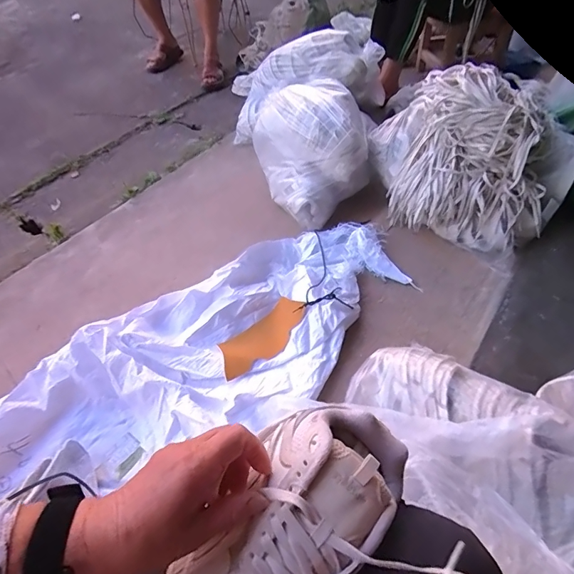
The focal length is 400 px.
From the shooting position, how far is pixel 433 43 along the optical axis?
1.951 metres

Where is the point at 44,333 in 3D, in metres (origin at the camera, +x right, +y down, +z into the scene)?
(-0.628, 0.121, 1.045)

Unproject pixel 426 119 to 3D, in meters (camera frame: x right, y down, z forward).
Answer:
(0.392, -0.471, 1.137)

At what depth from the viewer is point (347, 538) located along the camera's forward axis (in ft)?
0.969

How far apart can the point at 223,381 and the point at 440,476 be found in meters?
0.459

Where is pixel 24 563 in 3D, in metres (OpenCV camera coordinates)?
(-0.162, 0.171, 0.250)

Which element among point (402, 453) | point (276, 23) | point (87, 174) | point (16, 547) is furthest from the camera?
point (276, 23)

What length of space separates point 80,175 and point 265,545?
170.3 cm

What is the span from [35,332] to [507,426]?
1077 mm

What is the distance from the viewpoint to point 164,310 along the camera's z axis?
3.413ft

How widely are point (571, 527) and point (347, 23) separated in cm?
255.1

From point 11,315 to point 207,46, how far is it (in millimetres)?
1742

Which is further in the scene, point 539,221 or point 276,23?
point 276,23

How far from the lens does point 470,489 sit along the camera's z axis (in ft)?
1.954

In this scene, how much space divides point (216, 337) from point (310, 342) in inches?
9.13

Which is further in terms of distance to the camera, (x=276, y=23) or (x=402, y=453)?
(x=276, y=23)

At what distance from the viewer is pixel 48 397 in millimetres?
846

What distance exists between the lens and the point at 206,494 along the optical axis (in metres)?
0.288

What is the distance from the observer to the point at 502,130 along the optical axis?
997 millimetres

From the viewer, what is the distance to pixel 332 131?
113.0 centimetres

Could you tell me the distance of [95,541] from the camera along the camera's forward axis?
0.849ft

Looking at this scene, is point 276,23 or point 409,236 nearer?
point 409,236

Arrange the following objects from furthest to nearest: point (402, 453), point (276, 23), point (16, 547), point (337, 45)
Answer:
point (276, 23), point (337, 45), point (402, 453), point (16, 547)
